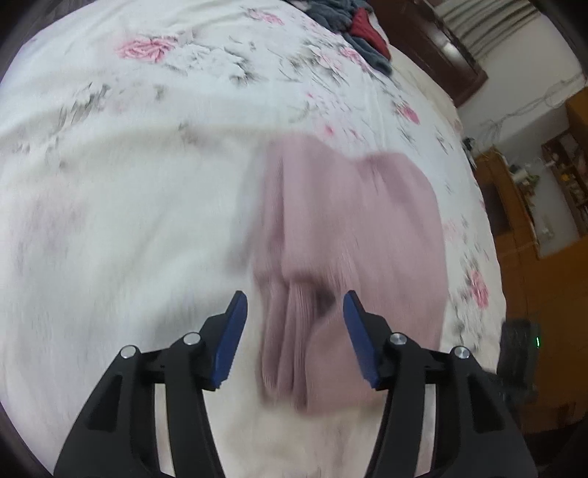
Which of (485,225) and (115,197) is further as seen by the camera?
(485,225)

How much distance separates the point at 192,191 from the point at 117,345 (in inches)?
5.19

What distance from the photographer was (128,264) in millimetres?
123

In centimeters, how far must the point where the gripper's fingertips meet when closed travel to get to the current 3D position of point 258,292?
4.9

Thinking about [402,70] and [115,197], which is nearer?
[115,197]

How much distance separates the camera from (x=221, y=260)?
0.164 metres

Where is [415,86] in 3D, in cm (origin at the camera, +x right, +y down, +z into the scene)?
(60.0, -77.6, 81.0)

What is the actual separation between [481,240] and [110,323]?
821 millimetres

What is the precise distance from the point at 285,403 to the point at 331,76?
1.831ft

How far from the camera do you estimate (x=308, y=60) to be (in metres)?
0.371

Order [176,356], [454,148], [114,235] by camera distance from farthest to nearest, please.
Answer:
1. [454,148]
2. [114,235]
3. [176,356]

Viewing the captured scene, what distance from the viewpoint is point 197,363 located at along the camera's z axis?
67 millimetres

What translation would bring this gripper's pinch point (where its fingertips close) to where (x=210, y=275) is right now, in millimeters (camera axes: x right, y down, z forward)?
(-61, -10, 25)

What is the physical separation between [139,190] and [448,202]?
586 millimetres

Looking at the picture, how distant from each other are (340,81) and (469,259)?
1.702 feet

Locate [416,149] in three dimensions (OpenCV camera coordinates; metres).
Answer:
(0.315, -0.240, 0.489)

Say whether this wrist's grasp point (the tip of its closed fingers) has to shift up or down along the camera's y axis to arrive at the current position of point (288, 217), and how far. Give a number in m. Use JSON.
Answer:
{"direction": "up", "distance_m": 0.055}

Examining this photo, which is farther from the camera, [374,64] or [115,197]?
[374,64]

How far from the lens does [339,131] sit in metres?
0.320

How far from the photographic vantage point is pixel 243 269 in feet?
0.563

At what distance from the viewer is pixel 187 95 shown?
0.187 metres

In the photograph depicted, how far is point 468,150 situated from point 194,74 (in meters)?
1.982

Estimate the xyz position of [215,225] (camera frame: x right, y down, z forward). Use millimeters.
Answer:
(-63, -13, 171)

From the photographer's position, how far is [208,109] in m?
0.197

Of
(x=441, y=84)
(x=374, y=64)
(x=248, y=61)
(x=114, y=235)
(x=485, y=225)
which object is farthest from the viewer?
(x=441, y=84)

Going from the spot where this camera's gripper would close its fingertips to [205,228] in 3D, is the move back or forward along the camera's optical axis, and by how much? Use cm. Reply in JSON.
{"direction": "forward", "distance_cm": 3.5}

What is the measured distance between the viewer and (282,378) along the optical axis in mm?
148
